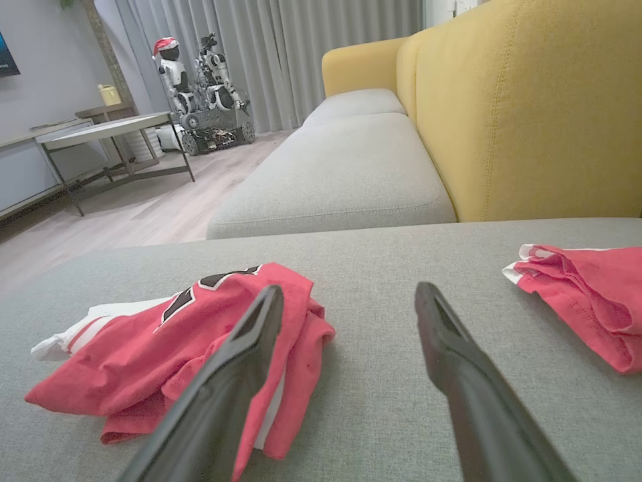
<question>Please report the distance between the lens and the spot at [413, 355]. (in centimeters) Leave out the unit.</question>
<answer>26.9</answer>
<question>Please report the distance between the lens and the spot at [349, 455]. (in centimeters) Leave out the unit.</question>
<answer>21.4</answer>
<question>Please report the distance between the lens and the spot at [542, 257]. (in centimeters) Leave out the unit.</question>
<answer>30.5</answer>
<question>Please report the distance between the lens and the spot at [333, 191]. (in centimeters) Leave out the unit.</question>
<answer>74.4</answer>
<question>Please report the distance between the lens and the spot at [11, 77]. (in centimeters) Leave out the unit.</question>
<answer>246.4</answer>
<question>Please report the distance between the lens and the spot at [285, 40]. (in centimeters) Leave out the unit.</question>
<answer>352.7</answer>
